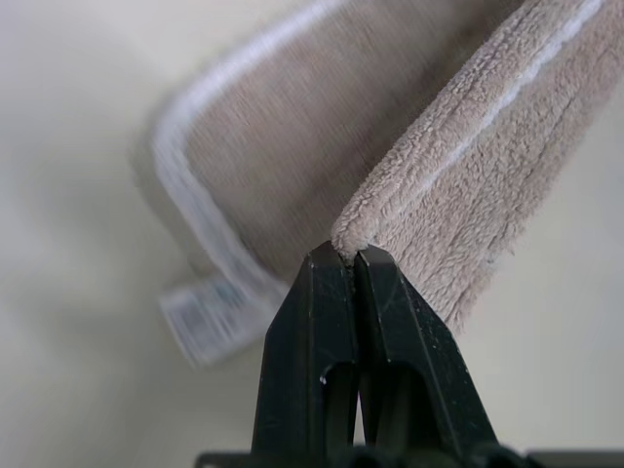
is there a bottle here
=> No
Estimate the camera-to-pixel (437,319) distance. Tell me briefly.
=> Roughly 6.8 cm from the viewpoint.
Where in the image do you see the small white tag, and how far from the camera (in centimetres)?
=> (200,316), 12.6 cm
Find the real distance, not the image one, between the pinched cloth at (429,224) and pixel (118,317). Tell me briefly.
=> Roughly 10.2 cm.
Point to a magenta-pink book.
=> I can't see the magenta-pink book here.
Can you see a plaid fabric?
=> No
